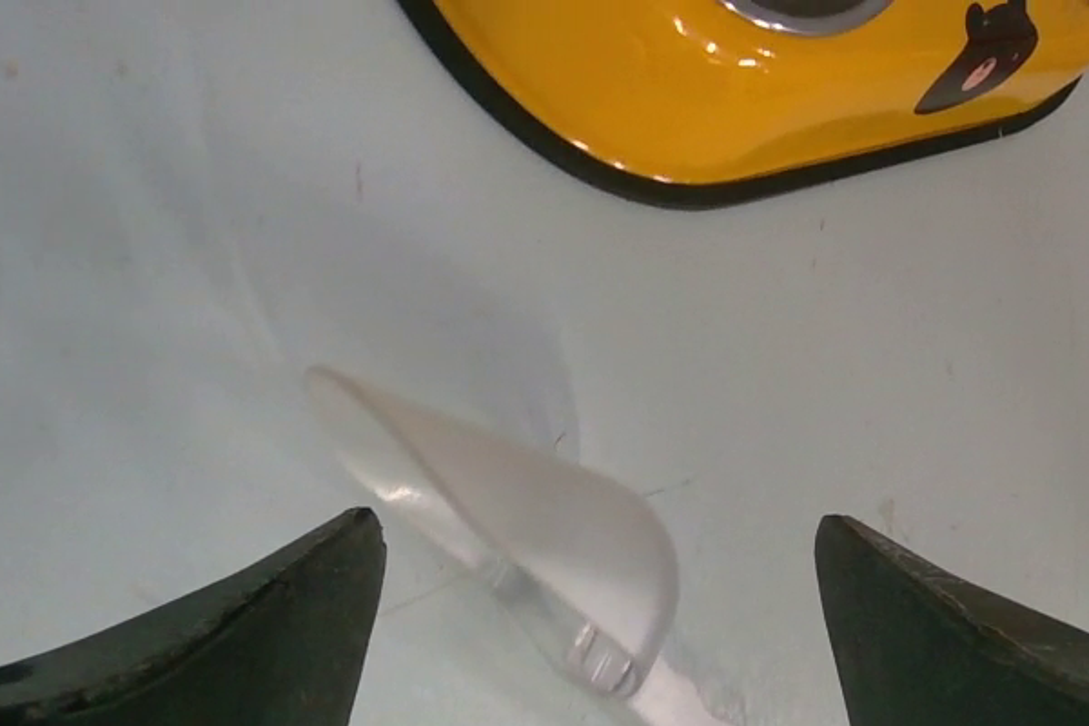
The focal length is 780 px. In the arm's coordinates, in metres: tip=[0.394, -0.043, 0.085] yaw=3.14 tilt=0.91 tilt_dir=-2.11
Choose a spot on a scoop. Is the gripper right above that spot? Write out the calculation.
Scoop: pixel (510, 507)
Where the gripper would land: (435, 469)
Offset right in the image ≈ 0.023 m
Offset up in the image ≈ -0.013 m
Image right, in the arm's axes = (cos(yaw), sin(yaw)) = (cos(3.14), sin(3.14)) = (-1.000, 0.002)
Image up, in the arm's axes = (-sin(yaw), cos(yaw)) = (-0.002, -1.000)
Move = offset right × image right + offset up × image up = 0.023 × (-1.000, 0.002) + (-0.013) × (-0.002, -1.000) = (-0.023, 0.013) m
Target = tip + move = (0.394, -0.043) + (-0.023, 0.013) = (0.371, -0.030) m
Distance to move = √((-0.023)² + 0.013²) = 0.026 m
Lined up (within 0.02 m)? 0.026 ≥ 0.02, so no
